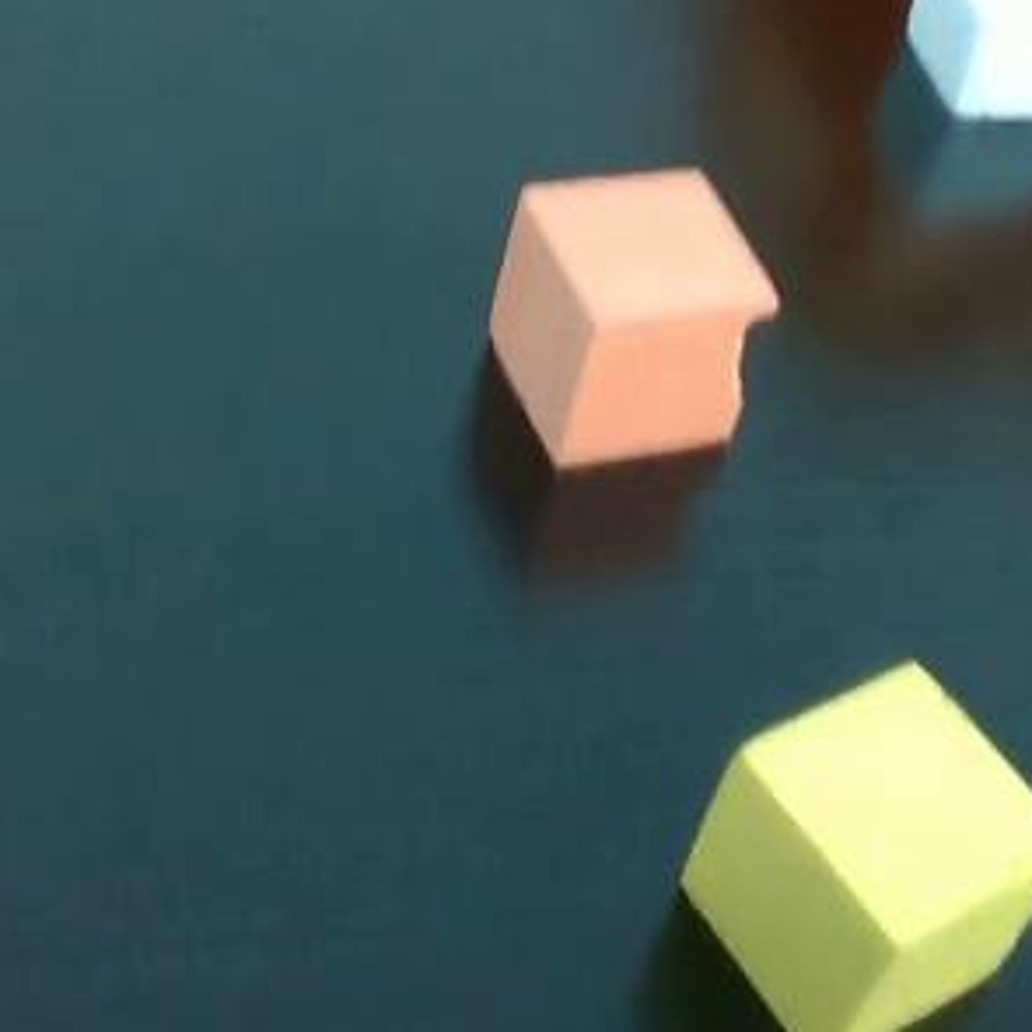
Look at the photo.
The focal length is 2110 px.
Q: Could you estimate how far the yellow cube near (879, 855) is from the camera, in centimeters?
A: ~29.5 cm
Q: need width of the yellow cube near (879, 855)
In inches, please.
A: ~2.0 in
